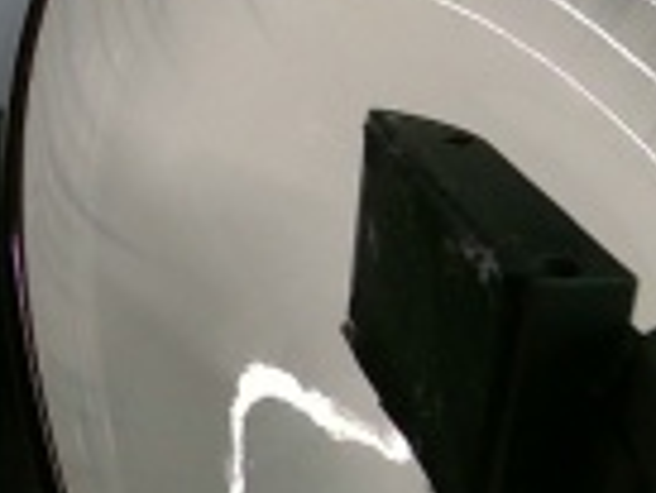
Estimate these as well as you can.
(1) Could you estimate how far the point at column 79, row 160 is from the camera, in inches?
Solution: 4.4
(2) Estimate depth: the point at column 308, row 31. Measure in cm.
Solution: 15.2
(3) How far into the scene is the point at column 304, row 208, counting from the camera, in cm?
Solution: 14.2
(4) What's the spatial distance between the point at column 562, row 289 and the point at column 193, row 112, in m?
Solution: 0.068
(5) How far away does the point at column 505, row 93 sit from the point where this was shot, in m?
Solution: 0.180
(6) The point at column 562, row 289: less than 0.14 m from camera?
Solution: yes
